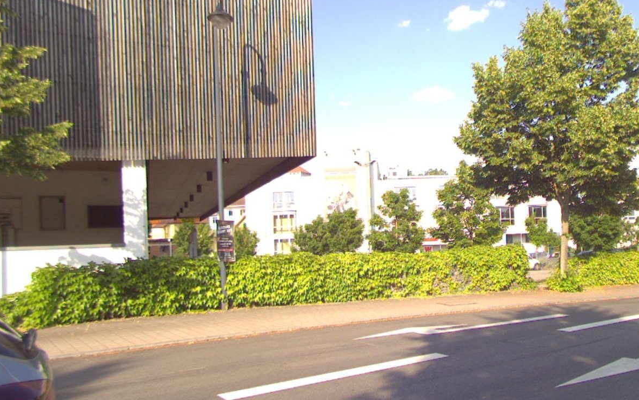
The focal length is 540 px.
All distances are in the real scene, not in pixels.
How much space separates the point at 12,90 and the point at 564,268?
13607mm

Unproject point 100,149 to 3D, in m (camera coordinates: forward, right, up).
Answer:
(12.39, -4.65, 1.03)

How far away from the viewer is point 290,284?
483 inches

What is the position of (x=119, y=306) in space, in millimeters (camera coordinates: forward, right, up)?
(10684, -3760, -1970)

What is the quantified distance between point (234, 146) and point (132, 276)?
149 inches

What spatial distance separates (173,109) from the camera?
12.8 metres

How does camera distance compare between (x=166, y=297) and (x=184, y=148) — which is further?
(x=184, y=148)

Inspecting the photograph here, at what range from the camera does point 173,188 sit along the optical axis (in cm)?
2395

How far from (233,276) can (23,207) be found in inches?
363

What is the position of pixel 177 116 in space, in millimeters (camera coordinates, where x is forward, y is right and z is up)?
(12864, -3179, 1790)

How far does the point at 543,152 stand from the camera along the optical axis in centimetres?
1419

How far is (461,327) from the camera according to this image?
8932 mm

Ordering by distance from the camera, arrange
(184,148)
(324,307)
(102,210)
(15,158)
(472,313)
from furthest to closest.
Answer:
(102,210), (184,148), (324,307), (472,313), (15,158)

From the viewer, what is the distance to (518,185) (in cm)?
1748

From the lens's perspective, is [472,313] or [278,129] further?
[278,129]

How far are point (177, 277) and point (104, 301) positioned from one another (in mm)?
1416

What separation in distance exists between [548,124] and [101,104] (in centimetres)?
1058

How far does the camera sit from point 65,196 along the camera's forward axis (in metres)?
17.9

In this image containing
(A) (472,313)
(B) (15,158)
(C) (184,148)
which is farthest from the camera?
(C) (184,148)

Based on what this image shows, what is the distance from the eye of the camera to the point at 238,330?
8.89m

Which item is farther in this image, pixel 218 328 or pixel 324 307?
pixel 324 307

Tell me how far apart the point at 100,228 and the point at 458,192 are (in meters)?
16.2

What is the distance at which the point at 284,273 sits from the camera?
12.2 metres
